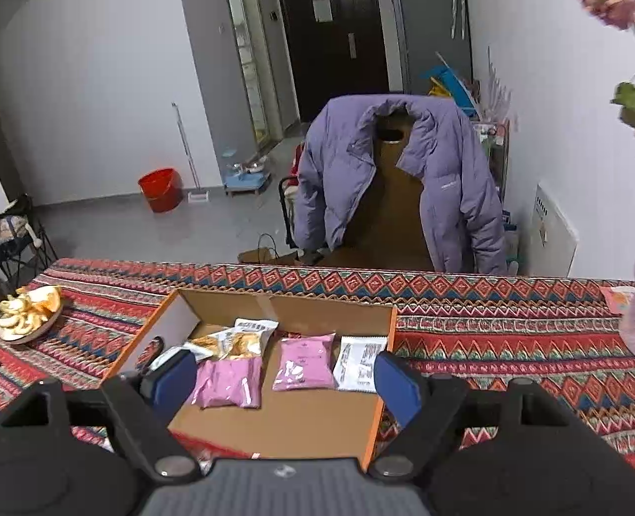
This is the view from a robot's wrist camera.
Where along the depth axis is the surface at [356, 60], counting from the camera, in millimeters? The camera is 4068 millimeters from the surface at [356, 60].
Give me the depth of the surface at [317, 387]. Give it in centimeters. The surface at [317, 387] sits about 43.8 centimeters away.
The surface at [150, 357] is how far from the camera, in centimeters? The surface at [150, 357] sits about 46.0 centimeters away.
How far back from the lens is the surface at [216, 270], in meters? Around 0.685 meters.
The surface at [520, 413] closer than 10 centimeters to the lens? yep
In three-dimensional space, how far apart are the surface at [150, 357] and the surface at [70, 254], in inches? My estimate is 105.0 inches.
